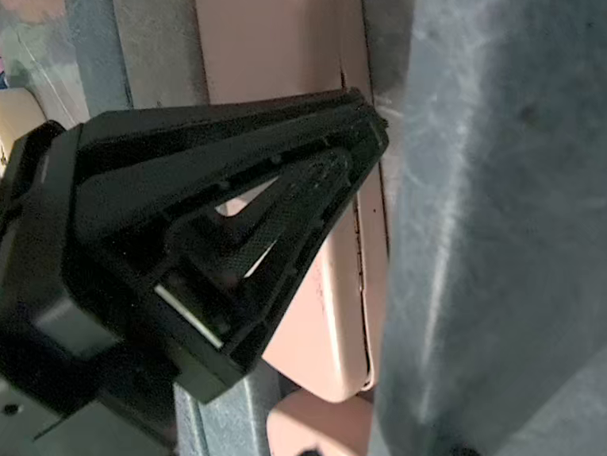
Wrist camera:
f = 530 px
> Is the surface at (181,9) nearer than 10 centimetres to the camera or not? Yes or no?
No
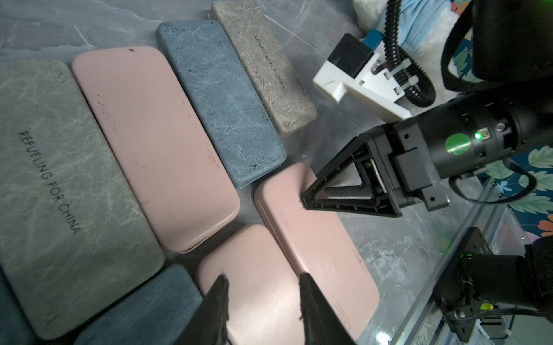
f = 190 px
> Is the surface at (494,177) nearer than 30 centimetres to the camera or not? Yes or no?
No
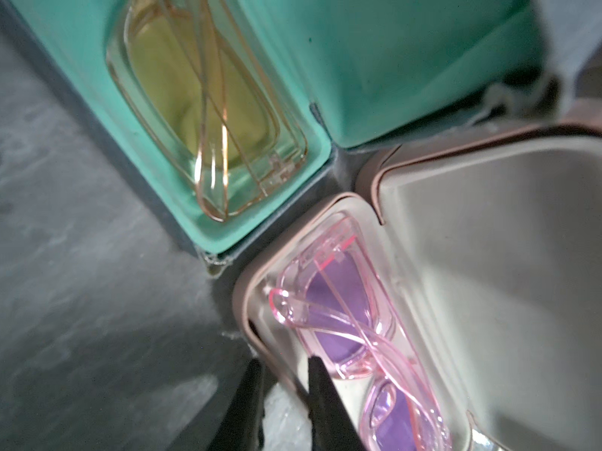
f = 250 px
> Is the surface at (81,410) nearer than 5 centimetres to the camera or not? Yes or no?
No
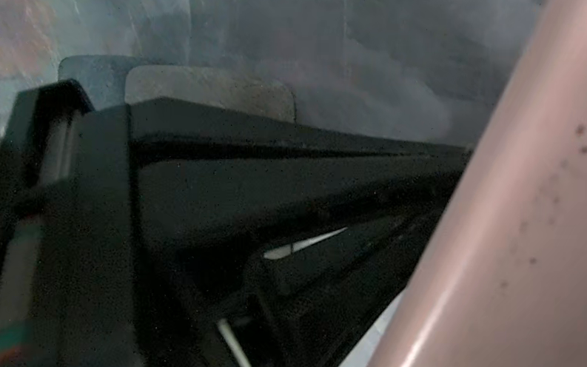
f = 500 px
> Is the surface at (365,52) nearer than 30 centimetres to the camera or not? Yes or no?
Yes
